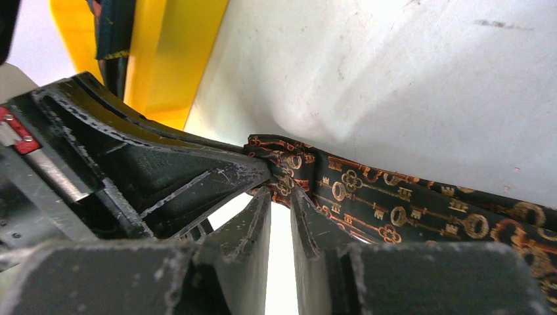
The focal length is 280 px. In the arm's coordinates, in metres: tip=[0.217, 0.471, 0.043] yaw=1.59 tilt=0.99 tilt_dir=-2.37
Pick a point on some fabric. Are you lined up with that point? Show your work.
Fabric: pixel (389, 207)
Spot straight below the gripper: (309, 181)
Gap right in the image ≈ 0.048 m
Gap up in the image ≈ -0.002 m
Image right, in the arm's axes = (cos(yaw), sin(yaw)) = (cos(1.59), sin(1.59)) = (-0.019, 1.000)
Image up, in the arm's axes = (-sin(yaw), cos(yaw)) = (-1.000, -0.019)
Move = gap right * image right + gap up * image up = 0.048 * (-0.019, 1.000) + (-0.002) * (-1.000, -0.019) = (0.001, 0.048) m
Target = tip + move = (0.217, 0.471) + (0.001, 0.048) = (0.218, 0.519) m
Distance to move = sqrt(0.001^2 + 0.048^2) = 0.048 m
Lined up (within 0.02 m)? 0.048 >= 0.02, so no
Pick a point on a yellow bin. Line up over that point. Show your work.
Yellow bin: pixel (177, 24)
Spot straight below the gripper: (309, 181)
Gap right in the image ≈ -0.083 m
Gap up in the image ≈ 0.095 m
Image right, in the arm's axes = (cos(yaw), sin(yaw)) = (cos(1.59), sin(1.59)) = (-0.019, 1.000)
Image up, in the arm's axes = (-sin(yaw), cos(yaw)) = (-1.000, -0.019)
Move = gap right * image right + gap up * image up = -0.083 * (-0.019, 1.000) + 0.095 * (-1.000, -0.019) = (-0.093, -0.085) m
Target = tip + move = (0.217, 0.471) + (-0.093, -0.085) = (0.124, 0.386) m
Distance to move = sqrt((-0.093)^2 + (-0.085)^2) = 0.126 m
Lined up before the move (within 0.02 m)? 0.126 >= 0.02, so no
